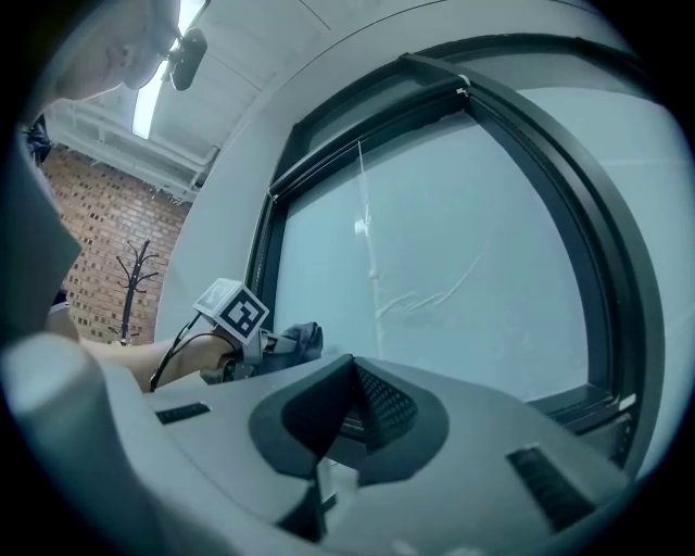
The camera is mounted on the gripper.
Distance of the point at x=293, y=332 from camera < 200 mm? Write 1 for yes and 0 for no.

0

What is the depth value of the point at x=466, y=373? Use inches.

Close to 8.3 in.

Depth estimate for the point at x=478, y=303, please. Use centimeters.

Roughly 23.0 cm.

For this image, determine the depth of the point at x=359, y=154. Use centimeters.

It's 49.1 cm away.

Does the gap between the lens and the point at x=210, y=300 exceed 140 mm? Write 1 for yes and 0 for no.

1

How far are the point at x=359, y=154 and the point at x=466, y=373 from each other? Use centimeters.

Approximately 66.0 cm.

